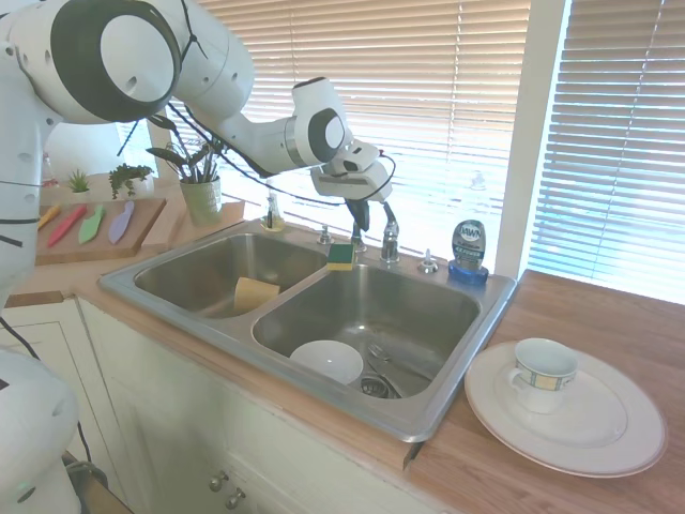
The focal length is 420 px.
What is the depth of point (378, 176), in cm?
81.5
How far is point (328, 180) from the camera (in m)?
0.91
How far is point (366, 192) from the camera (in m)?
0.85
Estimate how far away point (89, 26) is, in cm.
33.0
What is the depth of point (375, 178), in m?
0.81
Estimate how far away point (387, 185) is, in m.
0.83
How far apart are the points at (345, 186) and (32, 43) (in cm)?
59.5
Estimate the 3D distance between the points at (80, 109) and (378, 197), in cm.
55.1
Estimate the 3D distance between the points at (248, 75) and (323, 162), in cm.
22.6
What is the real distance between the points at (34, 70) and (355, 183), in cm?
57.5
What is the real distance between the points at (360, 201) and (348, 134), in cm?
14.8
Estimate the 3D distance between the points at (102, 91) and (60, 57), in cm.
3.8
